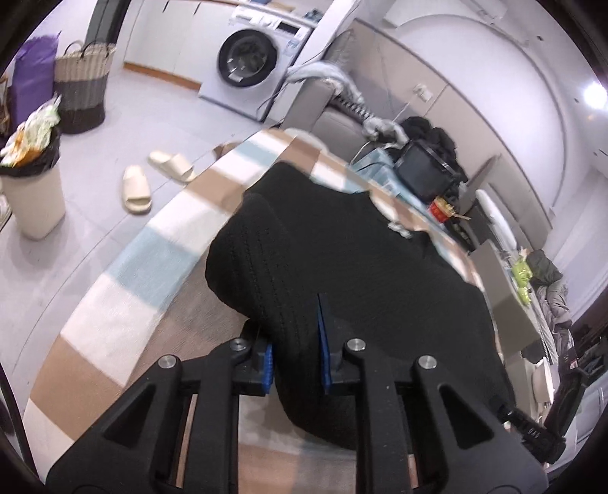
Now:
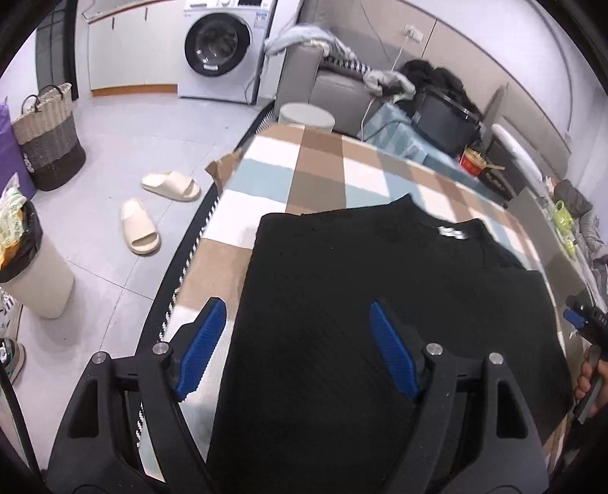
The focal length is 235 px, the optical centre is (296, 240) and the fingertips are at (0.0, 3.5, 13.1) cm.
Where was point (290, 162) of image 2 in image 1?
[277, 152]
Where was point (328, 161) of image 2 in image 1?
[305, 160]
